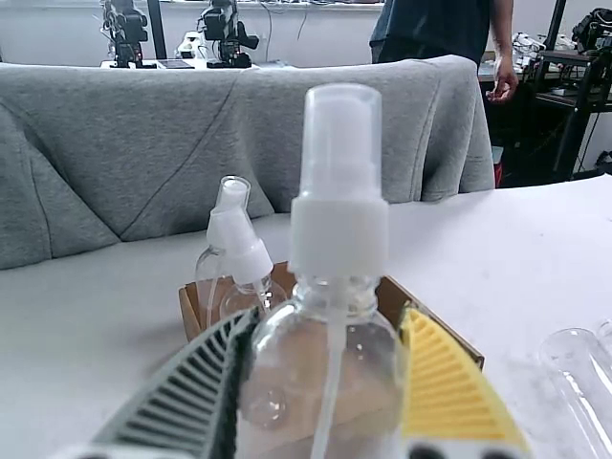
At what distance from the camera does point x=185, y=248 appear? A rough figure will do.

51 cm

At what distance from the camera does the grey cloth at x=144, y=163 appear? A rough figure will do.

44 cm

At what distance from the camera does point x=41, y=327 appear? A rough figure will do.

41 cm

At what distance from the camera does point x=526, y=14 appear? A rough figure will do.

252 cm

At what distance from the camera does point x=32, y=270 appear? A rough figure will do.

49 cm

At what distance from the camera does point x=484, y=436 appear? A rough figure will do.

8 cm

